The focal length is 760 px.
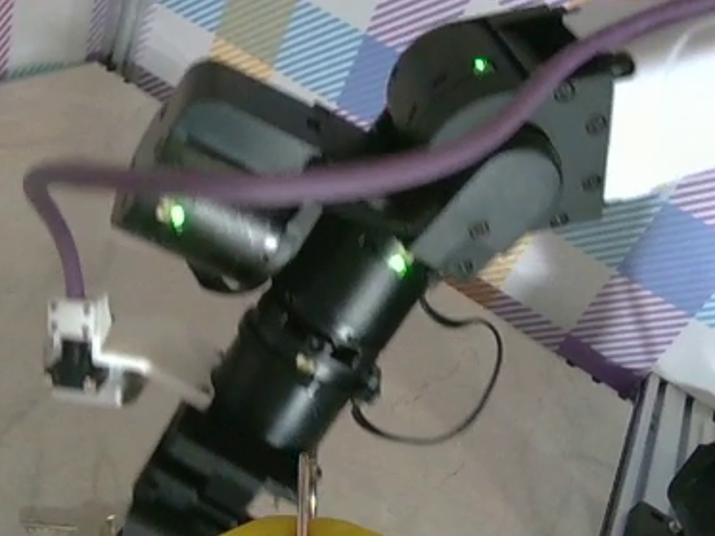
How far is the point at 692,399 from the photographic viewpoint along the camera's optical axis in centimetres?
80.8

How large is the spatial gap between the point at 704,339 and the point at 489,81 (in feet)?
2.069

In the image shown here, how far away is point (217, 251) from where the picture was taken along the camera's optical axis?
0.264 m

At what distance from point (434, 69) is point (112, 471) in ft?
1.066

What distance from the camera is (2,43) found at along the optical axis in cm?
78.2

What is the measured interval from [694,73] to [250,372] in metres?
0.190

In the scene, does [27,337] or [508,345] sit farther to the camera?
[508,345]

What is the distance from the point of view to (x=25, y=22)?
0.796m

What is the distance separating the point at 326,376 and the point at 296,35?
2.104 feet

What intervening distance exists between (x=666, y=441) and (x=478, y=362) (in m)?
0.196

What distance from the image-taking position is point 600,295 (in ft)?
2.673

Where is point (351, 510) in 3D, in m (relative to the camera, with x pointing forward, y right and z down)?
(0.510, -0.004, 0.165)

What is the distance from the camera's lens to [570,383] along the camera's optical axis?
74.1 cm

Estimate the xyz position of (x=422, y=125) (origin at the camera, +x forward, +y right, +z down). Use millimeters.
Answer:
(256, 21, -48)

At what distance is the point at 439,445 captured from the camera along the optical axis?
0.597m

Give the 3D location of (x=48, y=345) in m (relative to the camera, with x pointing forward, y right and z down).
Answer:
(0.306, -0.129, 0.033)

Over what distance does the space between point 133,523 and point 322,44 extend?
0.664 metres

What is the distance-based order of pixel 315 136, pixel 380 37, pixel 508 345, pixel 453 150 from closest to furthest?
pixel 453 150 → pixel 315 136 → pixel 508 345 → pixel 380 37

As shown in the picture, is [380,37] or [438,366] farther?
[380,37]

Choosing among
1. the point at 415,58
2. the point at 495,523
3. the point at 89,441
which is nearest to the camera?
the point at 415,58

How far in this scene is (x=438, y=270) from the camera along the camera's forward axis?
0.870 feet

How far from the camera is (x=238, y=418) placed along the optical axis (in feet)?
0.988
